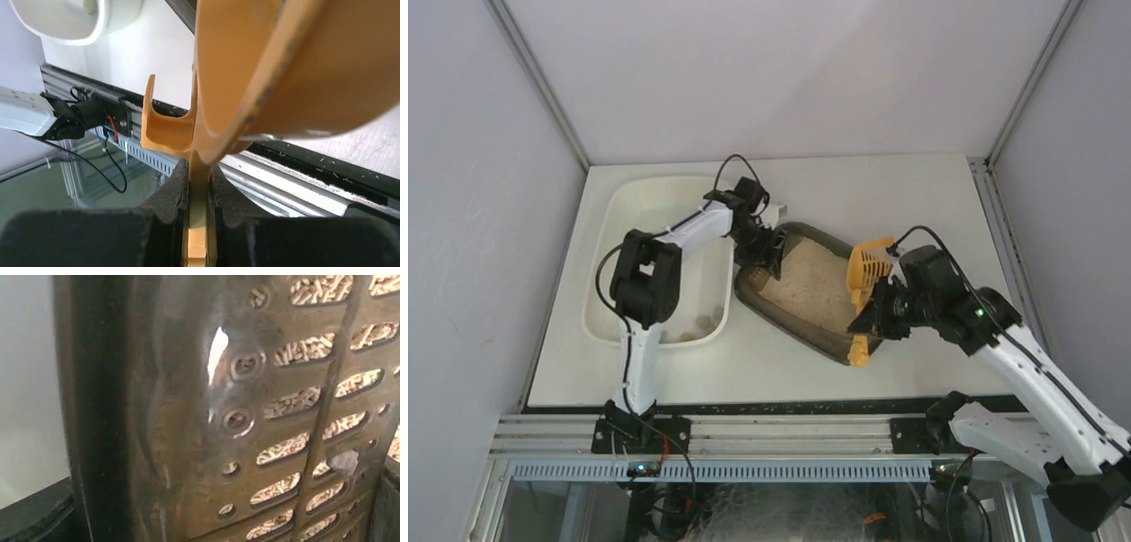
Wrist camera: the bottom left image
<question>In which direction and by how much should the end effector translate sideways to align with the dark grey-brown plastic litter box at (270, 407) in millimetres? A rough figure will do. Format: JSON Count right as positive.</question>
<answer>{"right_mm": 5}</answer>
<question>What's the distance from my viewpoint to the dark grey-brown plastic litter box at (270, 407) in millimetres? A rough figure will do. Format: JSON</question>
<answer>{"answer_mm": 71}</answer>
